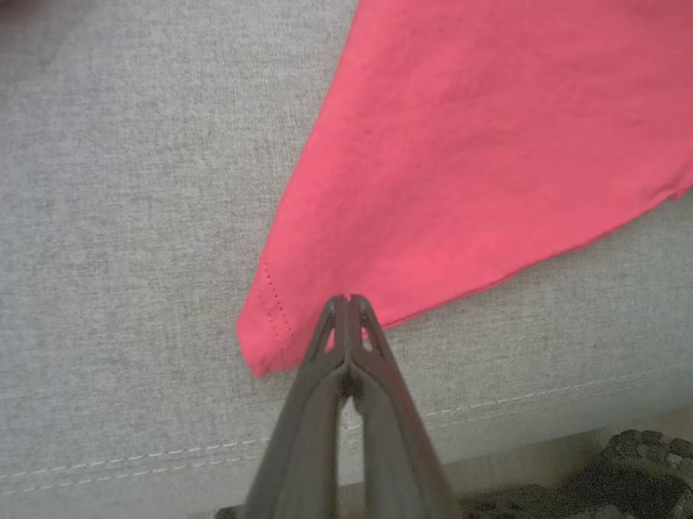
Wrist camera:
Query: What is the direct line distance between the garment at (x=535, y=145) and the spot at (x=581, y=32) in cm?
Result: Around 6.2 cm, point to point.
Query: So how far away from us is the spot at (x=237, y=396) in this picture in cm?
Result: 12.6 cm from the camera.
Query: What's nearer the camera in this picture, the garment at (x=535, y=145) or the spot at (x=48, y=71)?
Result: Should be the spot at (x=48, y=71).
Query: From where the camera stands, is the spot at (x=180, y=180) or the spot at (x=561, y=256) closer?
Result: The spot at (x=180, y=180) is closer.
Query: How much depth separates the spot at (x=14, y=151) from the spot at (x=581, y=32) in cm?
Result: Depth difference is 4.4 cm.
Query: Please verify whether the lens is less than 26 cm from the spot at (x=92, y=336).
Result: yes
